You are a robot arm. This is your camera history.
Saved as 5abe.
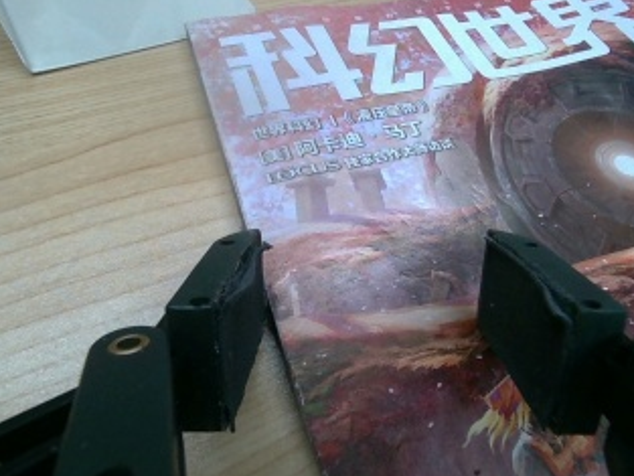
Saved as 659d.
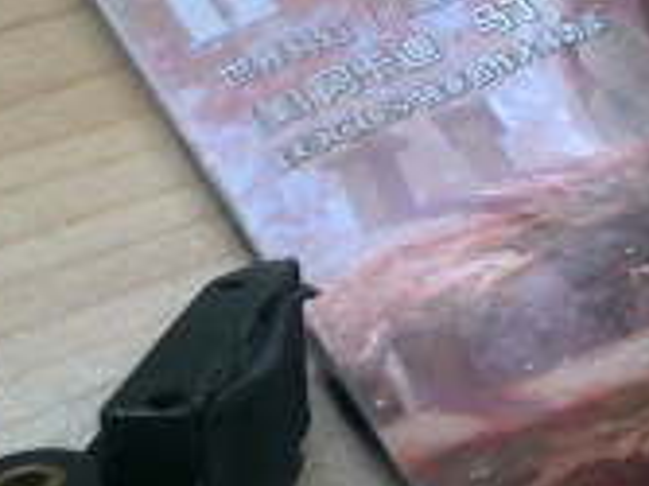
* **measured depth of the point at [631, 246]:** 0.116 meters
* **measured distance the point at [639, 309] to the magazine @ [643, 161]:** 0.026 meters
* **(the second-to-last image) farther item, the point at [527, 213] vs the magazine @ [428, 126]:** the magazine @ [428, 126]
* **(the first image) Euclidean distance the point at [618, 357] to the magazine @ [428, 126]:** 0.092 meters
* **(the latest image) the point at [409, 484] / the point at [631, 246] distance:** 0.047 meters
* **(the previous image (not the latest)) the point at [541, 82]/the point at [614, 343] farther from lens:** the point at [541, 82]
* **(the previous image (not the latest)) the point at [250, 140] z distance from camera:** 0.134 meters
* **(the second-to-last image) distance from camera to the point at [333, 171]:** 0.121 meters
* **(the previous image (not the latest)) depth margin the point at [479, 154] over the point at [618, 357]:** 0.068 meters
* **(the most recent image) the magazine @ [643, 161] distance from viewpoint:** 0.124 meters
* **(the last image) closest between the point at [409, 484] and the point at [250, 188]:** the point at [409, 484]
